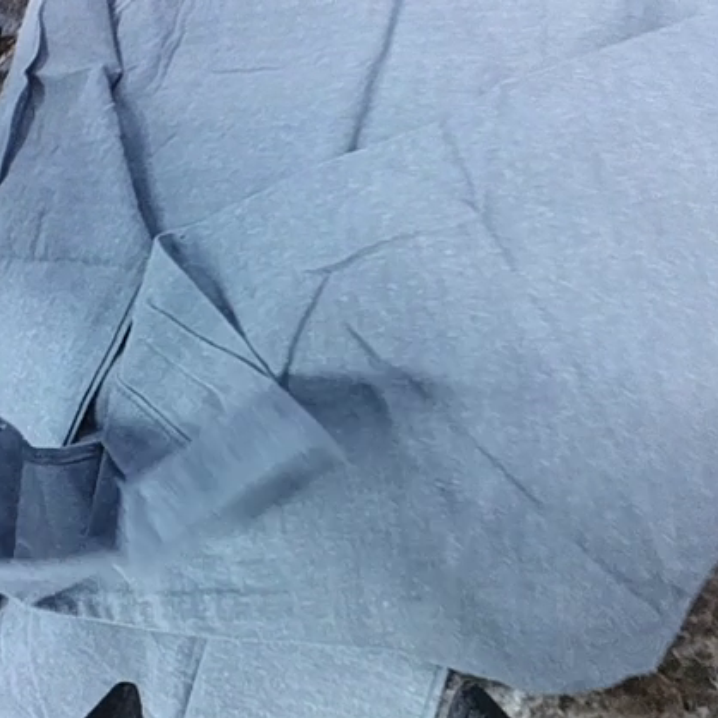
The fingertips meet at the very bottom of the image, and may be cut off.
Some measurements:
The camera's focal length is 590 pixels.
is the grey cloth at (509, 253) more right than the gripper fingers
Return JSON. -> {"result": true}
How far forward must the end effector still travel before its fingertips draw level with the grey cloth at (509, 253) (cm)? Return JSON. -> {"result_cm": 7.9}
